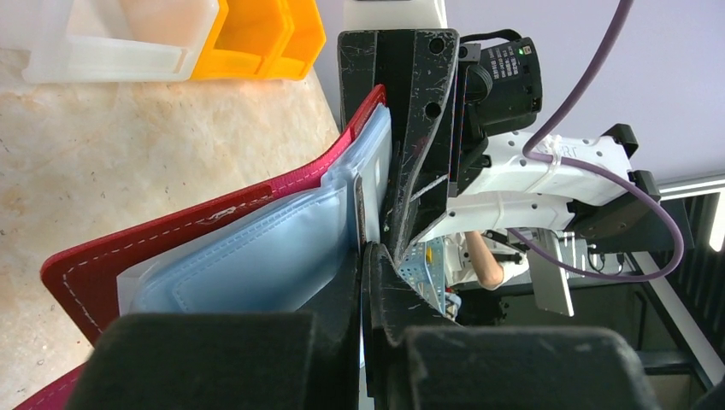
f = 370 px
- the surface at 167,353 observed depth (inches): 1.2
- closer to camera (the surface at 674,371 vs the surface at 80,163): surface at 80,163
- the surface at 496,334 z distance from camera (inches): 1.3
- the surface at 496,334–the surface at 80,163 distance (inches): 11.3
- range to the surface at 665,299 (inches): 152.1
